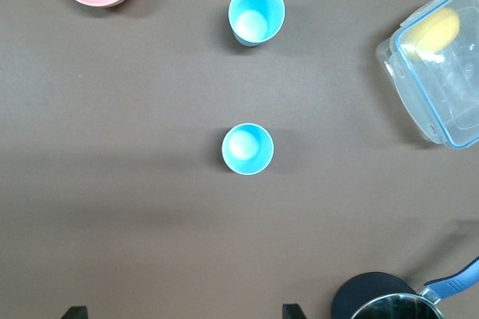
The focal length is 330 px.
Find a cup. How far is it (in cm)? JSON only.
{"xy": [256, 6], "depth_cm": 50.3}
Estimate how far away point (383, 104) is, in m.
0.545
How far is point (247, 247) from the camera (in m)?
0.609
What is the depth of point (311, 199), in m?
0.585
